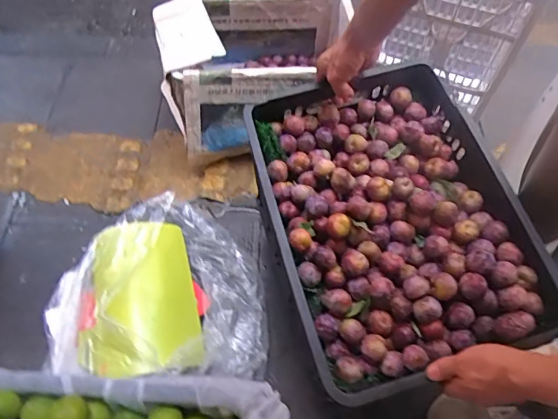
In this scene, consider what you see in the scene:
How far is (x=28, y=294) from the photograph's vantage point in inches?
39.85

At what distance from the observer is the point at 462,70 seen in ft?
3.571

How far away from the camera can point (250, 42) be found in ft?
4.309

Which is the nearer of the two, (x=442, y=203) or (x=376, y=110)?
(x=442, y=203)

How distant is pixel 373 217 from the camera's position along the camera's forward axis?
2.205 ft

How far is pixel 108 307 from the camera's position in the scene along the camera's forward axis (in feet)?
2.695

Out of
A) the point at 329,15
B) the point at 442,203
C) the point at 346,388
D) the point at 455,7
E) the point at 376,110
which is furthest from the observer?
the point at 329,15

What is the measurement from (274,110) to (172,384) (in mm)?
474

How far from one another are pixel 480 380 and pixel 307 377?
0.465 meters

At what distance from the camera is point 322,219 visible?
0.677 meters

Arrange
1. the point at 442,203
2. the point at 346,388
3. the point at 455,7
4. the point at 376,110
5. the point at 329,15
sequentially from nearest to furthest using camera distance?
the point at 346,388 < the point at 442,203 < the point at 376,110 < the point at 455,7 < the point at 329,15

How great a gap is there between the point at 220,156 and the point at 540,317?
813mm

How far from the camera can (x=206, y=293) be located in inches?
36.94

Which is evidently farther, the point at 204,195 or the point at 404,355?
the point at 204,195

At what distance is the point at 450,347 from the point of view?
599 mm

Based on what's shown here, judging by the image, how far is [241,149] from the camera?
1.177 metres

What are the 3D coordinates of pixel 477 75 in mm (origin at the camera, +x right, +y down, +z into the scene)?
(483, -327, 1085)

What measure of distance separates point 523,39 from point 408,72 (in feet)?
1.235

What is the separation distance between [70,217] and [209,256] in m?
0.391

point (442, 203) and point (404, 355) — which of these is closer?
point (404, 355)

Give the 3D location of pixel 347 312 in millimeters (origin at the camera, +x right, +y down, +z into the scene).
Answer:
(97, 146, 633)

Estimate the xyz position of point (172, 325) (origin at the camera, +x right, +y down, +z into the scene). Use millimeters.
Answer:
(-223, 244, 928)
